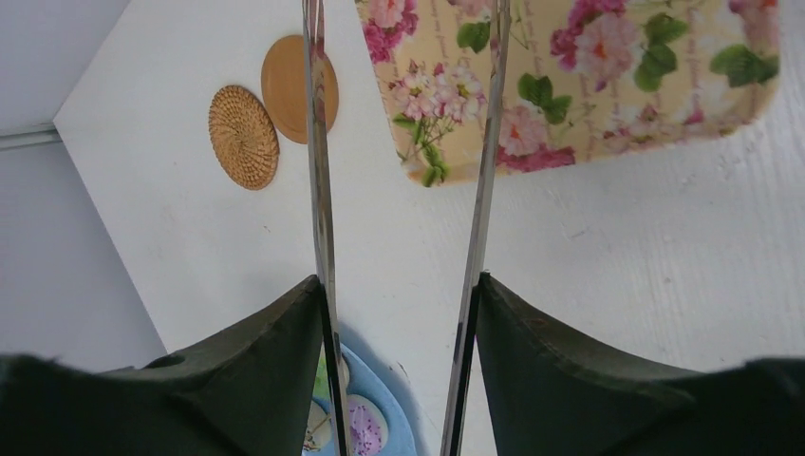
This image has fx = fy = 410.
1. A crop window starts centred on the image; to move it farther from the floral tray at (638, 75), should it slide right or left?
left
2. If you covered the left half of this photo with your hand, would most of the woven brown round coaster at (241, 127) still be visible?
no
